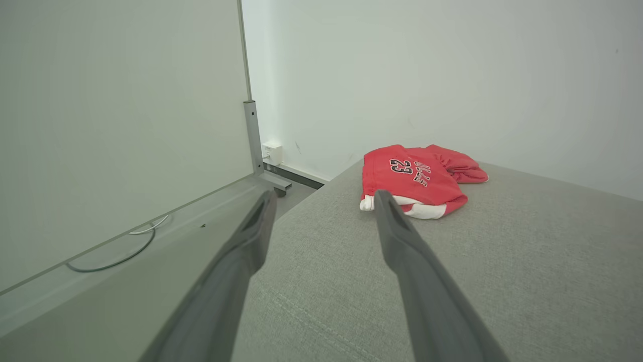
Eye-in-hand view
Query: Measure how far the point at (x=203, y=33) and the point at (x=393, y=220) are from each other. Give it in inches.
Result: roughly 35.1 in
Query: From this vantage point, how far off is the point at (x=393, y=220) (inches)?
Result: roughly 3.5 in
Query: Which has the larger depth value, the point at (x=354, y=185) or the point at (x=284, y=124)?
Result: the point at (x=284, y=124)
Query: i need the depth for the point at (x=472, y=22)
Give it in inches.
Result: roughly 22.2 in
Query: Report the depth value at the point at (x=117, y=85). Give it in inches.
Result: roughly 23.5 in
